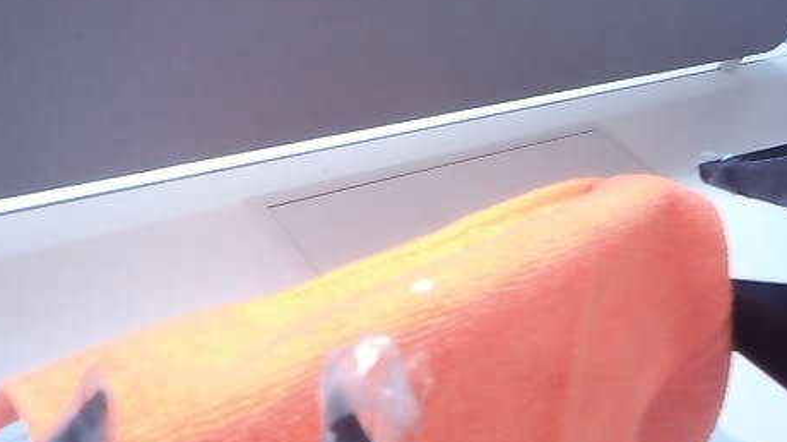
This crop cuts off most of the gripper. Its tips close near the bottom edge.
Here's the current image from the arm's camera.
Operator: How much further along its pointing direction must the tool tip go to reach the level of the orange cloth at column 500, row 336?
Robot: About 0.084 m
Operator: left or right of the jaws: the orange cloth at column 500, row 336
Robot: Right
